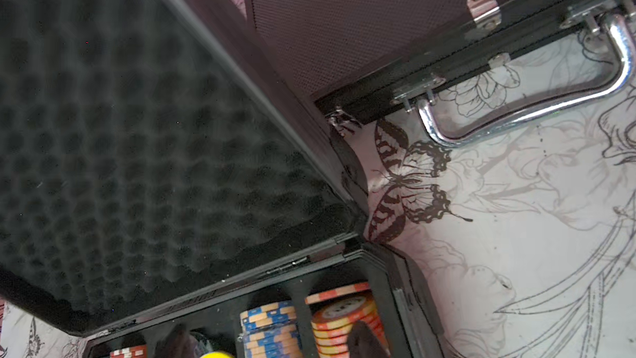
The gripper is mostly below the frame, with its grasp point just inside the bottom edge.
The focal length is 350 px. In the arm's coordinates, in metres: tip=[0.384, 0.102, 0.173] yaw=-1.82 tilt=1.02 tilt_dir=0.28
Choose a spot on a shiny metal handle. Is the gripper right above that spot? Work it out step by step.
Shiny metal handle: at (614, 25)
Spot straight below the gripper: (414, 319)
Error right in the image ≈ 0.108 m
Error up in the image ≈ 0.127 m
Image right, in the arm's axes = (cos(yaw), sin(yaw)) = (cos(-1.82), sin(-1.82)) = (-0.247, -0.969)
Image up, in the arm's axes = (-sin(yaw), cos(yaw)) = (0.969, -0.247)
Move = error right × image right + error up × image up = 0.108 × (-0.247, -0.969) + 0.127 × (0.969, -0.247) = (0.096, -0.136) m
New position = tip + move = (0.384, 0.102) + (0.096, -0.136) = (0.480, -0.034) m
Length of the move = √(0.096² + (-0.136)²) = 0.166 m
Lined up (within 0.02 m)? 0.166 ≥ 0.02, so no
